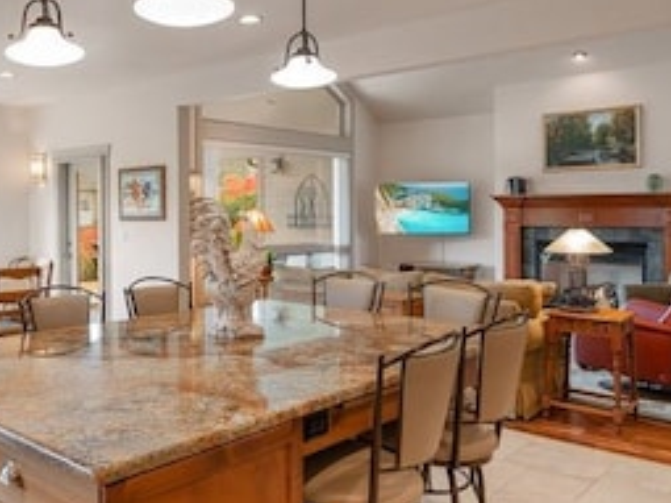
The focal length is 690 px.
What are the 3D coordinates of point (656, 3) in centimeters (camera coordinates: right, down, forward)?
(161, -132, 411)

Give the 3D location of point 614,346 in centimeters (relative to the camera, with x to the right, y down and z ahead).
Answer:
(170, 59, 510)

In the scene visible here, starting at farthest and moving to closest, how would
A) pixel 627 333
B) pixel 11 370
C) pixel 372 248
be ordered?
pixel 372 248, pixel 627 333, pixel 11 370

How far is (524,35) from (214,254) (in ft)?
9.05

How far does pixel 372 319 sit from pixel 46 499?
203 centimetres

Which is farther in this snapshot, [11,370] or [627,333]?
[627,333]

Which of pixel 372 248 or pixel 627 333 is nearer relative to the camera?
pixel 627 333

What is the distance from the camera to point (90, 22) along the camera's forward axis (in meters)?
4.39

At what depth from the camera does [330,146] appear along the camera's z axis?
30.7 ft

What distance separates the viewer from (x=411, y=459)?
209 cm

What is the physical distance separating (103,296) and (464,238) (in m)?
5.05

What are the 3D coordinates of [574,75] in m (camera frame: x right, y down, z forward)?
(2.42, -1.92, 8.18)

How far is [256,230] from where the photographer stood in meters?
2.62

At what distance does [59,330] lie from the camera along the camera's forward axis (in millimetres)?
2745

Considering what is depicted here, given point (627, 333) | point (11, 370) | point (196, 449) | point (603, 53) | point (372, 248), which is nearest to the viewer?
point (196, 449)

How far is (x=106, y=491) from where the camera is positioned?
4.34 feet

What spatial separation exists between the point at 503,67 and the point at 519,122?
2.57 ft

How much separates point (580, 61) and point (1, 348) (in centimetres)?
691

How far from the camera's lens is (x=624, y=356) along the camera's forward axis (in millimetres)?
5530

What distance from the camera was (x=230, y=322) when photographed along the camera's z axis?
2706mm

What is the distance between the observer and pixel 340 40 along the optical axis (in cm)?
522

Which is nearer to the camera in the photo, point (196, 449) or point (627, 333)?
point (196, 449)

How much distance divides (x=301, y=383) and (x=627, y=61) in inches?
271
